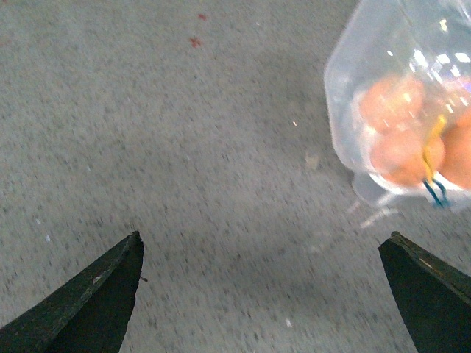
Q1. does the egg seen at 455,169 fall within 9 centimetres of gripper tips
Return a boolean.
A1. false

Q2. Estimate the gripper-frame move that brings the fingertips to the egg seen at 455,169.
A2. 14.0 centimetres to the right, then 2.2 centimetres down, then 9.7 centimetres forward

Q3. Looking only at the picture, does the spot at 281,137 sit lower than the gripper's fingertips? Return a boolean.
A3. false

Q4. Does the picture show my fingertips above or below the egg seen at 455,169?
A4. below

